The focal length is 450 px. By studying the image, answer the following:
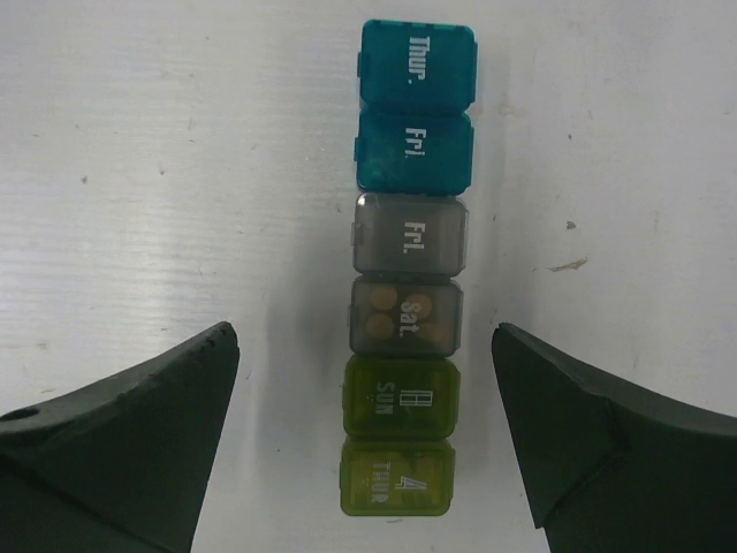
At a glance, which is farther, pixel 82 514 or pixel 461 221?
pixel 461 221

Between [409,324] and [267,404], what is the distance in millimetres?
68

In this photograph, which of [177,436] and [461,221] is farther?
[461,221]

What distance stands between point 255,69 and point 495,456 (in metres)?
0.182

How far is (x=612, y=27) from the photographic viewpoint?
0.176 meters

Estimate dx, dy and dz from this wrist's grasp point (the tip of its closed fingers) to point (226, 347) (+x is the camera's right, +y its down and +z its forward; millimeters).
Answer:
(-42, 3, -14)

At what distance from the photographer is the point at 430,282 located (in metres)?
0.158

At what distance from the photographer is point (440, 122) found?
0.152 meters

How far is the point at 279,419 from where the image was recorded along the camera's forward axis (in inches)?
7.09

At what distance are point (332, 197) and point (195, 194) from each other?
0.052m

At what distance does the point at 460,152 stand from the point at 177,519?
13.4 centimetres

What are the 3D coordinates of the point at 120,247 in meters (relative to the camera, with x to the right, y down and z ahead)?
(-0.096, -0.013, 0.171)

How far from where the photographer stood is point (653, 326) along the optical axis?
0.612 feet

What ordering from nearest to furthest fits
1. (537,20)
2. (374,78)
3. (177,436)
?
(177,436) < (374,78) < (537,20)

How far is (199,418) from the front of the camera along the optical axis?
0.115 meters

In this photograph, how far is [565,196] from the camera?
0.591 feet

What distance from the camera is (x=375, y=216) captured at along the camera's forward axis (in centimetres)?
15.3

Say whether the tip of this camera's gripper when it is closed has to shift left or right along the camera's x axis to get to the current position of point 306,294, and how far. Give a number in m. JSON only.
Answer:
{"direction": "left", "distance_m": 0.024}

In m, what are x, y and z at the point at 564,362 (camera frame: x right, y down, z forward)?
(0.046, 0.020, 0.107)

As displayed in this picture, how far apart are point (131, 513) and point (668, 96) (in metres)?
0.225

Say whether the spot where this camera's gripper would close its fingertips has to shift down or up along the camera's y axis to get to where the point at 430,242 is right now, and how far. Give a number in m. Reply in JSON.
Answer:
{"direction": "up", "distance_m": 0.030}

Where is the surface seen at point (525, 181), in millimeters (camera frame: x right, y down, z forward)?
(62, -39, 179)

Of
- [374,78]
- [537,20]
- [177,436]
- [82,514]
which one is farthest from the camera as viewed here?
[537,20]

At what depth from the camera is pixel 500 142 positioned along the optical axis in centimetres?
17.7

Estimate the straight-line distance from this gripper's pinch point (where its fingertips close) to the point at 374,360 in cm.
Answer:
1.3

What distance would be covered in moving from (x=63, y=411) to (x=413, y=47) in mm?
141

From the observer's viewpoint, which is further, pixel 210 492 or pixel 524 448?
pixel 210 492
